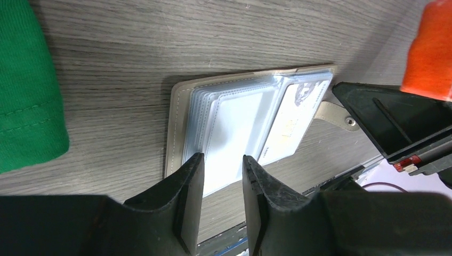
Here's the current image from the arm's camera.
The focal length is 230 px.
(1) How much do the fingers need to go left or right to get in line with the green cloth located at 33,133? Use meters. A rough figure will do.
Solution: 0.07 m to the left
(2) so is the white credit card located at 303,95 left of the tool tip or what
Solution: no
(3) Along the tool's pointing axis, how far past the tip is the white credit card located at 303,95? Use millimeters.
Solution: 61 mm
